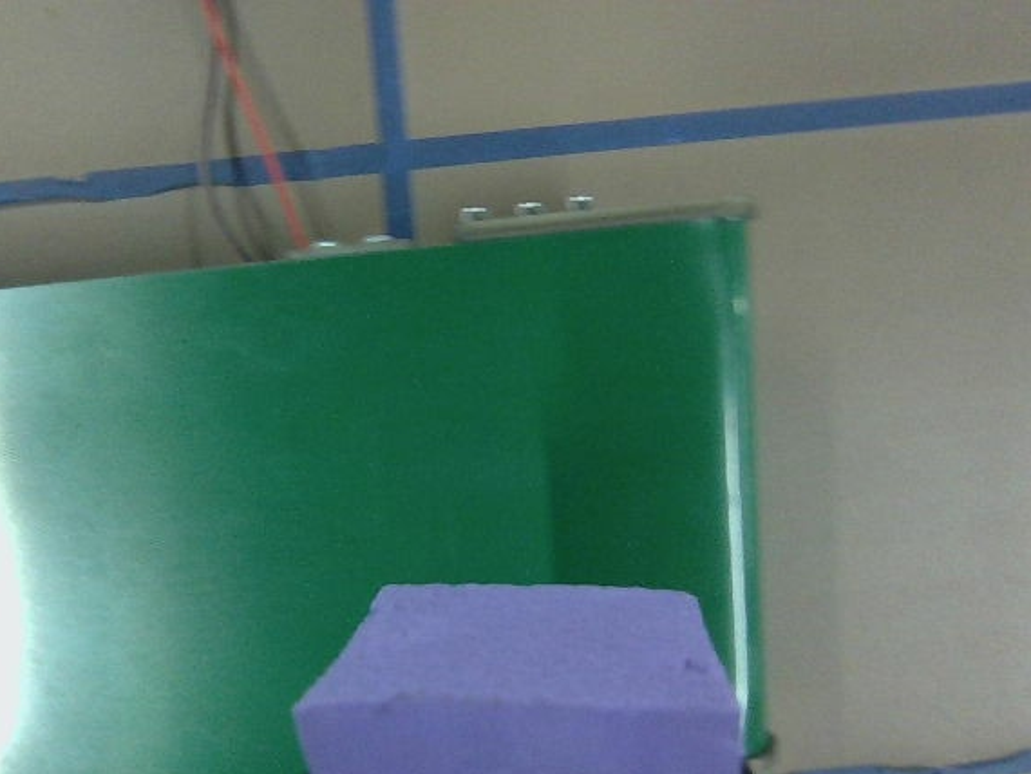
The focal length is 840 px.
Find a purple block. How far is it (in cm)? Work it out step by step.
Location: (492, 724)
Edges: (297, 726), (738, 726)
Size in pixels = 738 - 297 = 441 px
Physical size ≈ 6.3 cm
Distance from the camera = focal length * physical size / size in pixels = 840 * 6.3 / 441 = 12.0 cm
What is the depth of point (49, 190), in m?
0.287
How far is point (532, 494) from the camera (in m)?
0.228
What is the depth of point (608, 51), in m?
0.283
